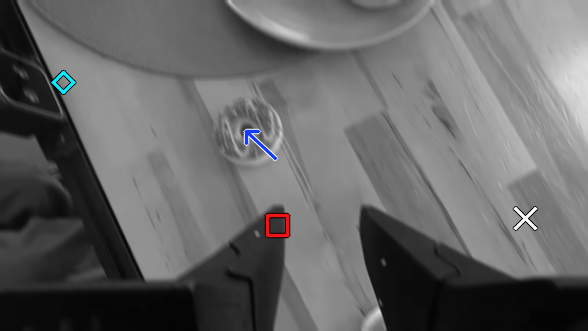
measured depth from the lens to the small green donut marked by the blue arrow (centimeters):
22.0
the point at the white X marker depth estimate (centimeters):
23.8
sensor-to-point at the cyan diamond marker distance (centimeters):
22.7
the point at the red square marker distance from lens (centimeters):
8.6
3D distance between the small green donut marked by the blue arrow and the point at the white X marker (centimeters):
23.2
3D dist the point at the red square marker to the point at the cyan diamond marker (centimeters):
23.8
